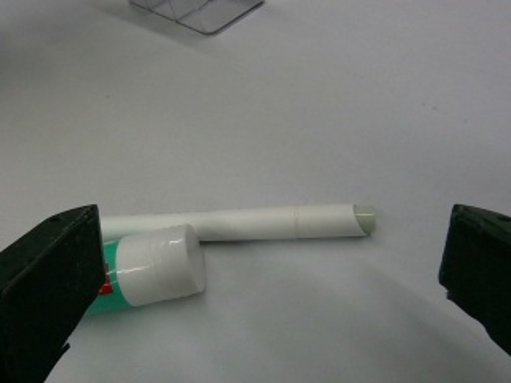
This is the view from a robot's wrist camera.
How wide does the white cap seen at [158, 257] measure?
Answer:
~3.1 cm
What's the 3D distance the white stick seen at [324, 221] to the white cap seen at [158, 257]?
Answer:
~6.4 cm
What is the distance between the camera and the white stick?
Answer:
~13.5 cm
